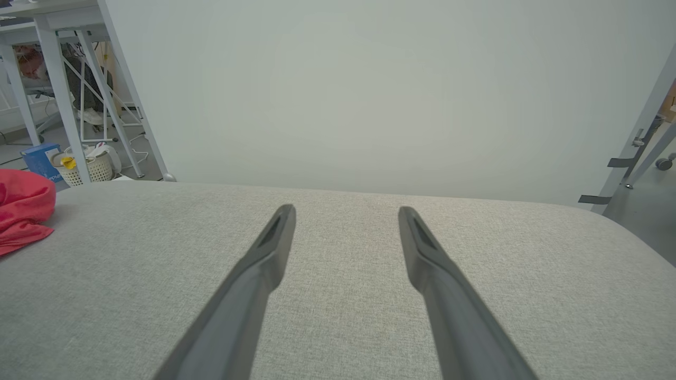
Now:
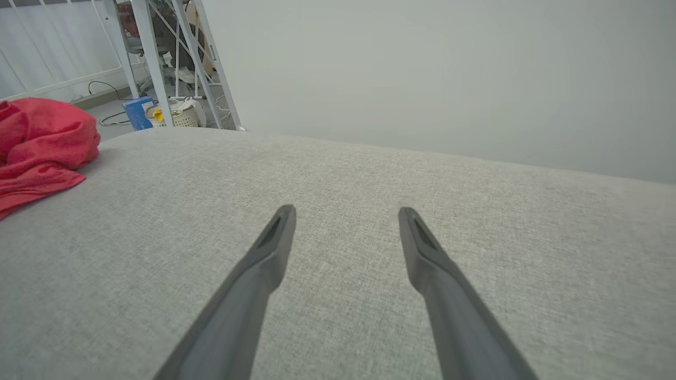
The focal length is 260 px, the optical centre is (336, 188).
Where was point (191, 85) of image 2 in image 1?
[98, 127]
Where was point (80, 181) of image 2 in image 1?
[51, 232]
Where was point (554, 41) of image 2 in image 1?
[382, 119]
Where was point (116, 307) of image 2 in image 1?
[127, 295]
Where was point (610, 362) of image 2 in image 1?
[359, 271]
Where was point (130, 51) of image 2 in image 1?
[26, 93]
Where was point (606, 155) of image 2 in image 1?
[423, 181]
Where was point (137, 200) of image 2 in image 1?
[112, 240]
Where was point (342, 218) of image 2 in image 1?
[255, 233]
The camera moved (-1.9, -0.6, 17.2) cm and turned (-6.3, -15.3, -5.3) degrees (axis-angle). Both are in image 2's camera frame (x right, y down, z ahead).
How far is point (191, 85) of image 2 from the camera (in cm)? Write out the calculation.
Match in image 1: (98, 127)
Lens distortion: too large to triangulate
Estimated depth ~ 206.8 cm
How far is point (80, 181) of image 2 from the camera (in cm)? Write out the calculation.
Match in image 1: (51, 232)
Lens distortion: too large to triangulate
Estimated depth ~ 27.8 cm
